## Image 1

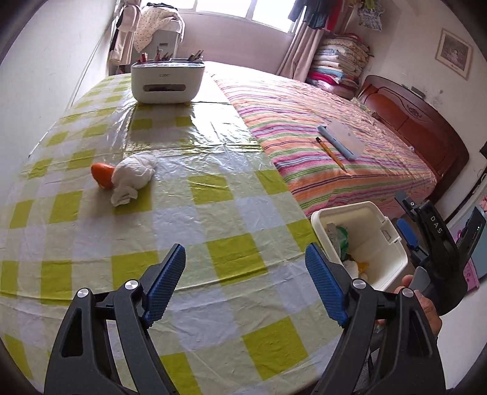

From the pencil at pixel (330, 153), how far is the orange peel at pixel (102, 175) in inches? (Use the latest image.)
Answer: 19.1
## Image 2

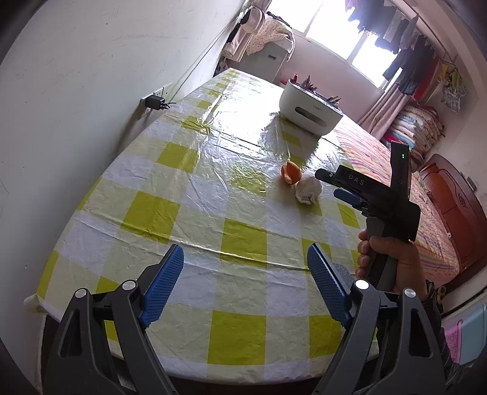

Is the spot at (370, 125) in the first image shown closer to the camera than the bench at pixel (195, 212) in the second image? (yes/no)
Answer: no
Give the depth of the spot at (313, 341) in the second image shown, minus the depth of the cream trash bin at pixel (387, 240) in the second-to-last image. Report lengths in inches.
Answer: -6.3
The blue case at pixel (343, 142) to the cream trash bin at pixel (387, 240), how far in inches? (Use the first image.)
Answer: 12.6
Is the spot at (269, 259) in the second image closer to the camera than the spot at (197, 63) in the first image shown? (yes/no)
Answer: yes
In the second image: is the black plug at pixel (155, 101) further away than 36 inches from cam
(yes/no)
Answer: no
